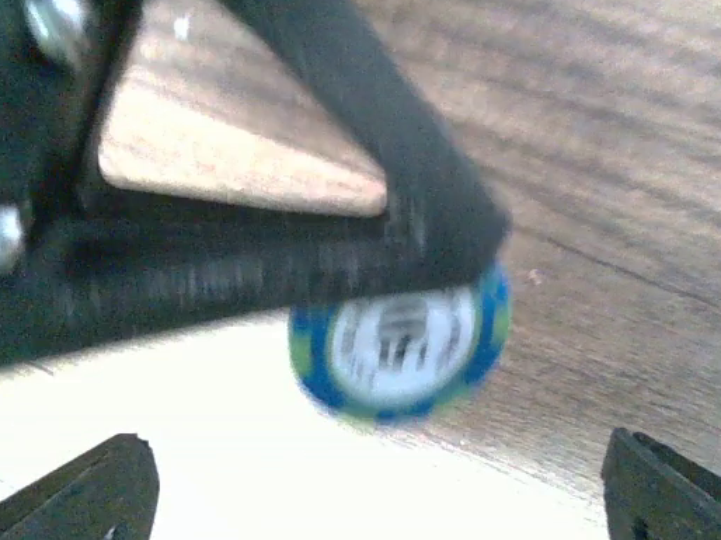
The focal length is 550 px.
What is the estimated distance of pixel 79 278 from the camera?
2.46 inches

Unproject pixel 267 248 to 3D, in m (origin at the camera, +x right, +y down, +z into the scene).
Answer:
(-0.013, -0.003, 0.075)

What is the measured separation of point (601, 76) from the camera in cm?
15.0

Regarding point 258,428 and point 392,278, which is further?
point 258,428

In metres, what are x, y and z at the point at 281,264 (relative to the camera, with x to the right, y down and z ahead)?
(-0.010, -0.001, 0.073)

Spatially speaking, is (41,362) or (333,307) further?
(333,307)

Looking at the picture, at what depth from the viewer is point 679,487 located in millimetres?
71

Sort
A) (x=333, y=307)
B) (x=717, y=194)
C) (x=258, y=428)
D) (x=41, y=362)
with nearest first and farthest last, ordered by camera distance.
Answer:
(x=41, y=362) → (x=333, y=307) → (x=717, y=194) → (x=258, y=428)

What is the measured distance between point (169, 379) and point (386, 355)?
3.98 inches

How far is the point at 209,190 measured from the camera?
0.559 feet

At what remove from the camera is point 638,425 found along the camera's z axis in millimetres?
145

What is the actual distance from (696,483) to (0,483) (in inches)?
7.92

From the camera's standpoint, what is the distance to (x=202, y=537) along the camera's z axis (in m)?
0.167

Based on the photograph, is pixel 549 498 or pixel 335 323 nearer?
pixel 335 323

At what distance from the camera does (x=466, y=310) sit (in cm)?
9.2

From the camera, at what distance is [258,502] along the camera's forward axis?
164 mm

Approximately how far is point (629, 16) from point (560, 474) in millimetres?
128

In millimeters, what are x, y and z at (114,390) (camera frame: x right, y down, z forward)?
(-78, 38, 174)

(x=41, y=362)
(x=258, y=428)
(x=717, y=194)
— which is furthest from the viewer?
(x=258, y=428)

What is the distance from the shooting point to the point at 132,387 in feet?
0.567

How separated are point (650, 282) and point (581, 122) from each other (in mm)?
48

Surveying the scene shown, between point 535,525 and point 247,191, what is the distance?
0.127 m

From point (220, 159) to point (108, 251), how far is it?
105 millimetres
